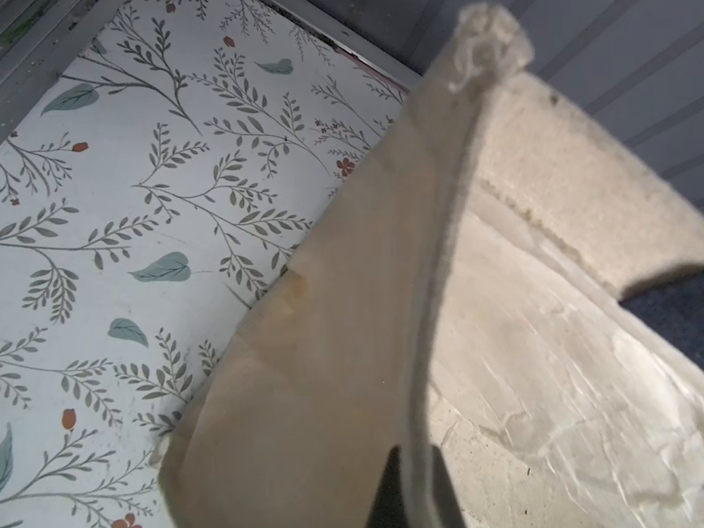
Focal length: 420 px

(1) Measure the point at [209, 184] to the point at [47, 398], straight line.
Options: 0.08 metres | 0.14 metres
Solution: 0.14 metres
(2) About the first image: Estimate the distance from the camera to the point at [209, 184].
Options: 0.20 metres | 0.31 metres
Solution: 0.31 metres
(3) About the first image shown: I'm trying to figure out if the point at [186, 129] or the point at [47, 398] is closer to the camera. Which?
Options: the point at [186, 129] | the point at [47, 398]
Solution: the point at [47, 398]
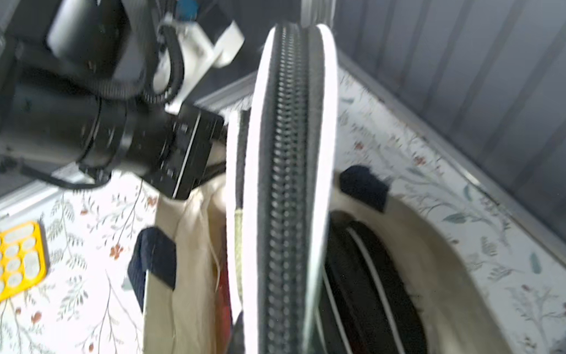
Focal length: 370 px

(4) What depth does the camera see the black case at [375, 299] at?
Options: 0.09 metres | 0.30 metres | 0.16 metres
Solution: 0.30 metres
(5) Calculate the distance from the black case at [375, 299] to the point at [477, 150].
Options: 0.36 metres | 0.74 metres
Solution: 0.36 metres
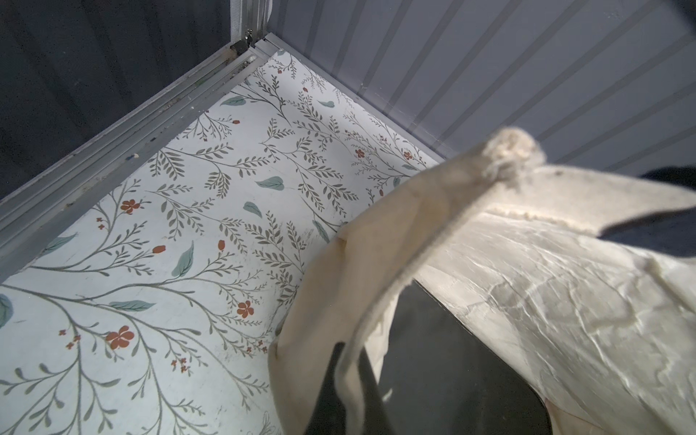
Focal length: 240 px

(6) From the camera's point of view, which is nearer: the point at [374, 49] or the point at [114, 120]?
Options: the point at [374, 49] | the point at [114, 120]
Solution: the point at [114, 120]
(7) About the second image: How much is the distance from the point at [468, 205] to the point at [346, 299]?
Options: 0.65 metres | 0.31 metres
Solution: 0.31 metres
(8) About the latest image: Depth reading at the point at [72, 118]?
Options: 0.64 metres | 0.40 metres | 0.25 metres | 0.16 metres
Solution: 0.25 metres
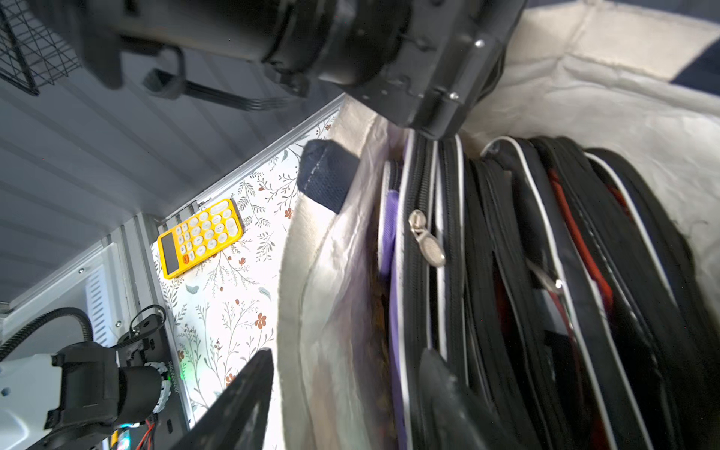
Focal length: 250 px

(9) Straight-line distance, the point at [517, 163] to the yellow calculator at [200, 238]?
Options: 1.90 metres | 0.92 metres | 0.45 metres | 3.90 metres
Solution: 0.45 metres
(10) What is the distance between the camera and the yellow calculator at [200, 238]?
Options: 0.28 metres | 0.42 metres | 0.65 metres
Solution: 0.42 metres
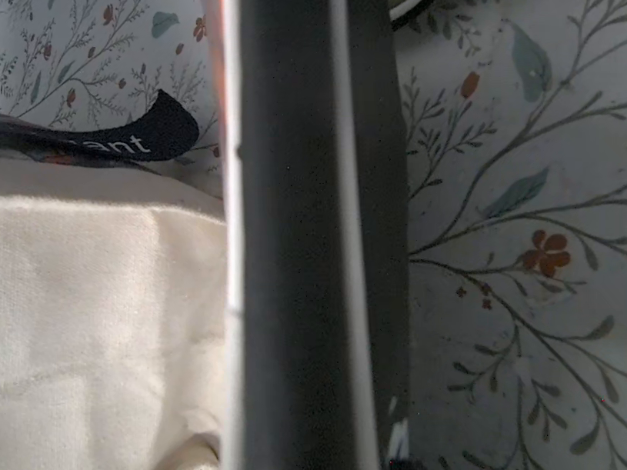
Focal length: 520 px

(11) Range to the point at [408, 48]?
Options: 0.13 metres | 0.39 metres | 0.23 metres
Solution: 0.23 metres
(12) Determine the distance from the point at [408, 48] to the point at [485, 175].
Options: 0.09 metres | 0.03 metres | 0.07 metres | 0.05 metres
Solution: 0.07 metres
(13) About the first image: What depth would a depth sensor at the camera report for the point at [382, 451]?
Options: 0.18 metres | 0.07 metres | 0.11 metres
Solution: 0.18 metres
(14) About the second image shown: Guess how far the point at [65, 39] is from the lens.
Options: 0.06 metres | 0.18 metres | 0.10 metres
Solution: 0.18 metres
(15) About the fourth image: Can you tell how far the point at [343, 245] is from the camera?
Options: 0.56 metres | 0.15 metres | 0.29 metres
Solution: 0.15 metres
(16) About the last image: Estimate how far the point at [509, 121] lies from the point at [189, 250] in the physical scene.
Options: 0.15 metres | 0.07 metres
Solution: 0.15 metres
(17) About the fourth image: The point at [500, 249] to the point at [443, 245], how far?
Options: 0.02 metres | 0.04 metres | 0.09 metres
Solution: 0.04 metres
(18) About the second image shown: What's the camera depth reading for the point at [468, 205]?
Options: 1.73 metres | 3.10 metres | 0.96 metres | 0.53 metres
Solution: 0.53 metres
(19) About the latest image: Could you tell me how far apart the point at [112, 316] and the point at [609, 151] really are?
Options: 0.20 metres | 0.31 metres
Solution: 0.20 metres
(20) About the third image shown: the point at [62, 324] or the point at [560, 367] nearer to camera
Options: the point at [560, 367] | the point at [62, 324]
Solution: the point at [62, 324]
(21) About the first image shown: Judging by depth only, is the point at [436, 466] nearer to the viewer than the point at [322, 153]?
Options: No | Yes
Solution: Yes
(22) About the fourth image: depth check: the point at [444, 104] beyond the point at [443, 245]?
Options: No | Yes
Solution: No
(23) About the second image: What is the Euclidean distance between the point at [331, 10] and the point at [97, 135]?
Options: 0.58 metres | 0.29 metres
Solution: 0.58 metres
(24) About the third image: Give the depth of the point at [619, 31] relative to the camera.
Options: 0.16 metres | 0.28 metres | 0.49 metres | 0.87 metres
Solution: 0.28 metres
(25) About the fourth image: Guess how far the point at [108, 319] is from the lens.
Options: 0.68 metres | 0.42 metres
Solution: 0.42 metres
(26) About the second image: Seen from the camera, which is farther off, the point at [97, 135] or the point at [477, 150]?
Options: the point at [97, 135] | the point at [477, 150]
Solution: the point at [477, 150]
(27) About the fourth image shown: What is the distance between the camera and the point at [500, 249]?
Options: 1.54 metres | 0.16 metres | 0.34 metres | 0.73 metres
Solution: 0.16 metres
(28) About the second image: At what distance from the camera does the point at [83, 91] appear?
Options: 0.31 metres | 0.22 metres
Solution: 0.22 metres
